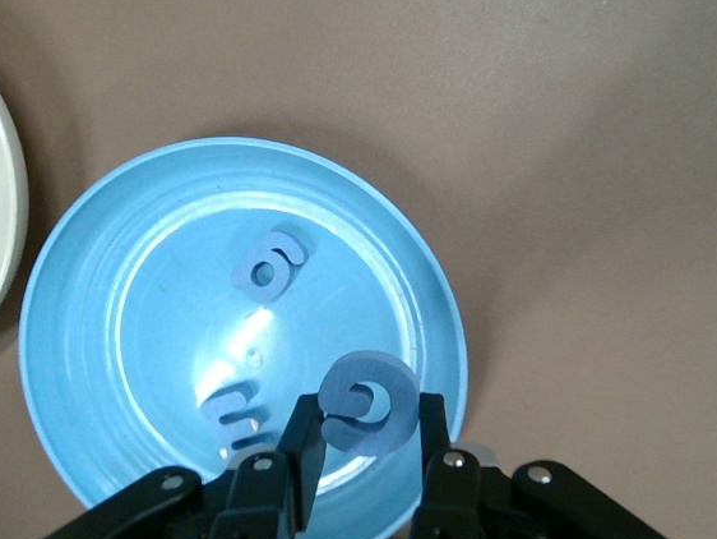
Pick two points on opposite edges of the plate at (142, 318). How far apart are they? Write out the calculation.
True size ≈ 18.8 cm
Edge pixels: (21, 345), (439, 268)
Size in pixels = √((439 − 21)² + (345 − 268)²) = 425 px
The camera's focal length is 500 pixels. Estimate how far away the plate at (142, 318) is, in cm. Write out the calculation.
Depth = focal length × true size / size in pixels = 500 × 18.8 / 425 = 22.1 cm
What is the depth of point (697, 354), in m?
0.225
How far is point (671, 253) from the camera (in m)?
0.220
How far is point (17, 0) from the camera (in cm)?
22.7
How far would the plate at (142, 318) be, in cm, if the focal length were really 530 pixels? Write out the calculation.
Depth = focal length × true size / size in pixels = 530 × 18.8 / 425 = 23.4 cm
